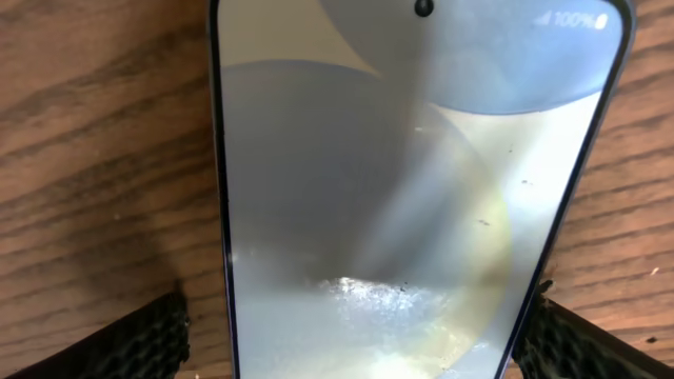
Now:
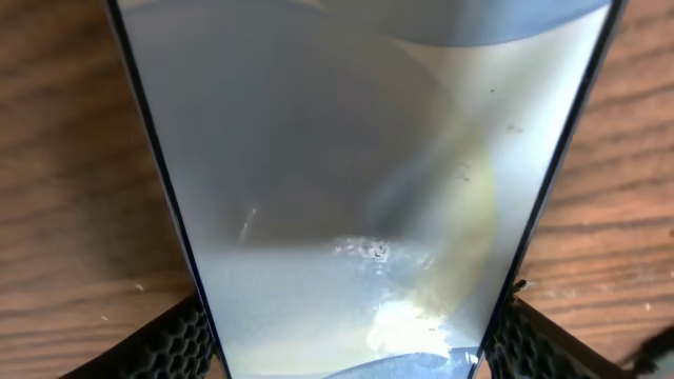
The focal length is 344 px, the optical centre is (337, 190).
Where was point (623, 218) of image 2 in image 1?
[605, 327]
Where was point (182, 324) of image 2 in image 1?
on the gripper
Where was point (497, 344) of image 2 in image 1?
on the gripper
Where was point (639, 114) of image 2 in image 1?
[605, 252]
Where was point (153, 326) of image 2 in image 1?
on the gripper
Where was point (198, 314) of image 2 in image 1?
on the gripper
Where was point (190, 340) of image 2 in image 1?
on the gripper
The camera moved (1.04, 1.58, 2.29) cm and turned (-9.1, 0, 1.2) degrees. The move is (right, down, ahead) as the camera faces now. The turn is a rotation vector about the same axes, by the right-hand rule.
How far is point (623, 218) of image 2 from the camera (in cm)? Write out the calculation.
In image 1: (605, 327)
Lens distortion: small
With the camera's turn undone = (605, 327) rotated by (9.1, 0, -1.2) degrees = (595, 262)
Parallax in y = 262 - 218 = 44 px
Pixels from centre = 262 - 190 = 72 px
Depth = (focal length * move down - pixels from centre * move ahead) / parallax = (344 * 1.58 - 72 * 2.29) / 44 = (543.52 - 164.88) / 44 = 378.64 / 44 = 8.6 cm
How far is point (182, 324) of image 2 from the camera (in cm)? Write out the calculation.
In image 1: it moves with the camera, so can't triangulate
Estimated depth: about 7.7 cm
